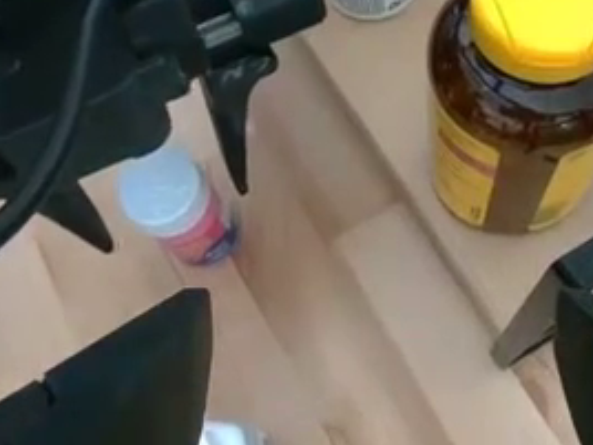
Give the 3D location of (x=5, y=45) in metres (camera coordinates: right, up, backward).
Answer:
(-0.086, 0.052, -0.214)

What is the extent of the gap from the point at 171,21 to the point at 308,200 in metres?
0.184

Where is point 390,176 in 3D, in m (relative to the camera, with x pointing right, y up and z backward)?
(0.050, 0.025, -0.383)

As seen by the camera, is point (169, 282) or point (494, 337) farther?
point (169, 282)

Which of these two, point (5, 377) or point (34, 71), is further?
point (5, 377)

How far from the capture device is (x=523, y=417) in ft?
1.101

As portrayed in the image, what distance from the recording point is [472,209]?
0.968ft

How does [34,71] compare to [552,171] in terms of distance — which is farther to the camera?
[552,171]

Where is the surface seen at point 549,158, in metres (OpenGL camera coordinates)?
(0.084, 0.021, -0.234)

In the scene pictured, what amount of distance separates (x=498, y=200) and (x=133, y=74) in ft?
0.483

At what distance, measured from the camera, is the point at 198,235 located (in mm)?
339

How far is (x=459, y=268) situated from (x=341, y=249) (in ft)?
0.241

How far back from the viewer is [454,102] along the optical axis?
23.4cm

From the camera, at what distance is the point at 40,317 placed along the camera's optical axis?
392 mm

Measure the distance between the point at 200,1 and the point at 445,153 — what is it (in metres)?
0.107

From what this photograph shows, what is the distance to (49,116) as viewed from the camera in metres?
0.199

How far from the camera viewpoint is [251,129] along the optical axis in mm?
406

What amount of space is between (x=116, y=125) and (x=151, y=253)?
0.612ft

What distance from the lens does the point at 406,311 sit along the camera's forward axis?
36.0cm

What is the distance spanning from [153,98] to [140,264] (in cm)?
19.3

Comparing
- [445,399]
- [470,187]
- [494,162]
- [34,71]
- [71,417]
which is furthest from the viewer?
[445,399]

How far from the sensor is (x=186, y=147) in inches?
16.12

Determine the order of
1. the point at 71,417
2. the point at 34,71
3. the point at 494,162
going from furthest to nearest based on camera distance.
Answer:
the point at 494,162, the point at 34,71, the point at 71,417
